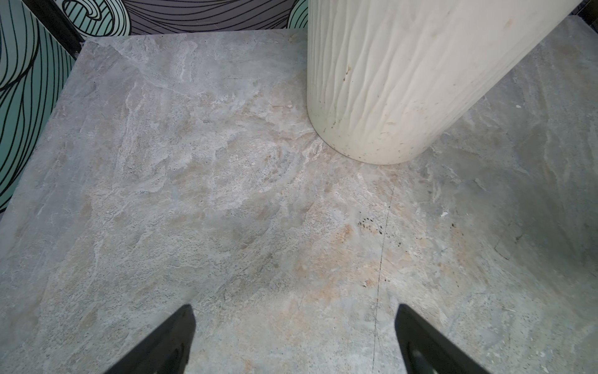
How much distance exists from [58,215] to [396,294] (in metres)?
0.435

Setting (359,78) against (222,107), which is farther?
(222,107)

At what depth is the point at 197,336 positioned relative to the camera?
222 mm

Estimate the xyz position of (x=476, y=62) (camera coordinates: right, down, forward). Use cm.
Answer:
(14.5, -9.7, 16.8)

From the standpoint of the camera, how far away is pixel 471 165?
0.319 metres

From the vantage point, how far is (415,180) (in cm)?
30.6

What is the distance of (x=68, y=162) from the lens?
30.5 centimetres

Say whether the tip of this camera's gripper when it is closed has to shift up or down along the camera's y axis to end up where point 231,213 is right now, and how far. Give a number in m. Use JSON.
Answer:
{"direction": "up", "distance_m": 0.025}

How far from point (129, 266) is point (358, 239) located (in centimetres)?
28.0

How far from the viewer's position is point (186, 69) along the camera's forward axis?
392 mm

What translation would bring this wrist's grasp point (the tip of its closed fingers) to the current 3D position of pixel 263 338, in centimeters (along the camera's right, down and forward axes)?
(-3.2, 9.3, 12.9)

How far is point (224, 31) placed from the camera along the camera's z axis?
0.463m

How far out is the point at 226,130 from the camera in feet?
1.102

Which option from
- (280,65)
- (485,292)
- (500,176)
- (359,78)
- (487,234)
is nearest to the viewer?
(359,78)

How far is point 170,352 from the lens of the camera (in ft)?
0.244

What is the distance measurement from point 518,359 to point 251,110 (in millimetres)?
447

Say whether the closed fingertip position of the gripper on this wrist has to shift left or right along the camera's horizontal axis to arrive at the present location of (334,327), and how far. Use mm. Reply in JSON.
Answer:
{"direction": "right", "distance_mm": 45}

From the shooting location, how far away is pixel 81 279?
0.795 ft

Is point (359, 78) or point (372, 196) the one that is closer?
point (359, 78)

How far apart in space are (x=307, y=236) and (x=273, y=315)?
0.302 ft

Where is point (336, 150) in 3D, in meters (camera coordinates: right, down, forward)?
(0.064, -0.060, 0.322)

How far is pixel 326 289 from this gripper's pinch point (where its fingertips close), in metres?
0.164

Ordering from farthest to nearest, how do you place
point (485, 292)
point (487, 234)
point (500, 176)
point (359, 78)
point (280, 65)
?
point (280, 65) > point (500, 176) > point (487, 234) > point (485, 292) > point (359, 78)

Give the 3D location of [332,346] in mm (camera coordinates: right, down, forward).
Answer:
(40, 152, 222)

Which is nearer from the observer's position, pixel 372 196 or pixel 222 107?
pixel 372 196

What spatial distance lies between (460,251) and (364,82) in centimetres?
22.9

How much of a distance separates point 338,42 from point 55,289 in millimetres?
393
